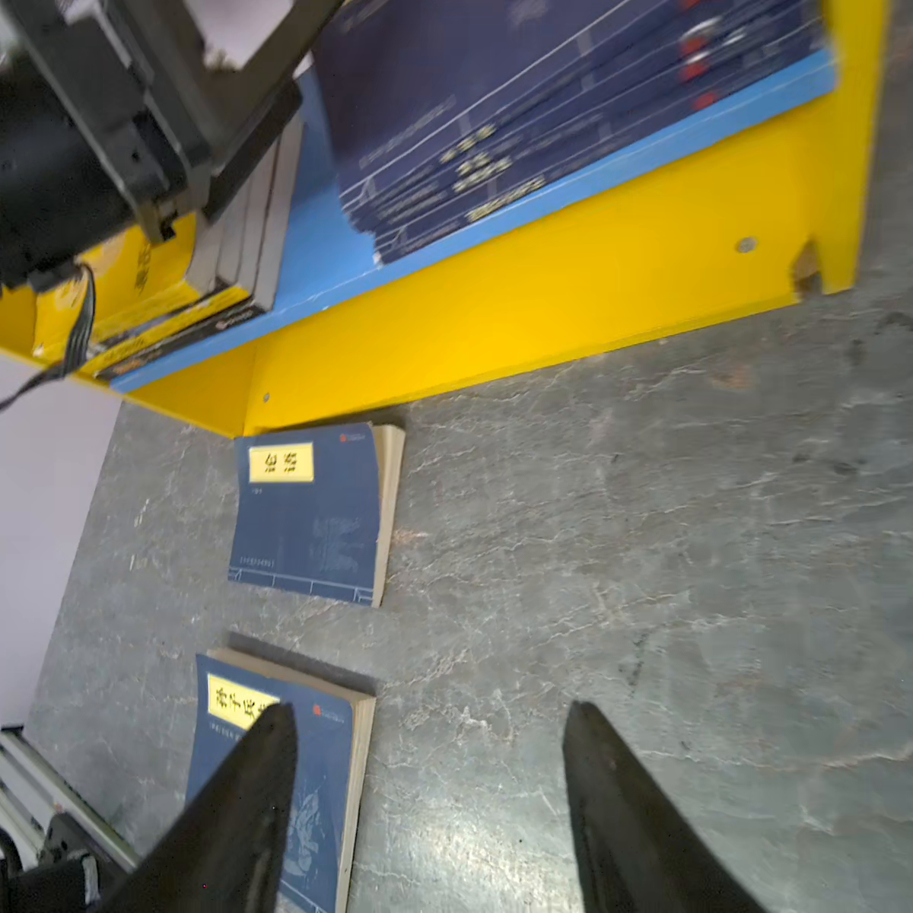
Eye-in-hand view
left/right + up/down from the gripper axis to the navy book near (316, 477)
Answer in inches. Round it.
You'd move 4 in to the left and 5 in down.

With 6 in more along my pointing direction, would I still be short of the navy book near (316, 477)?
yep

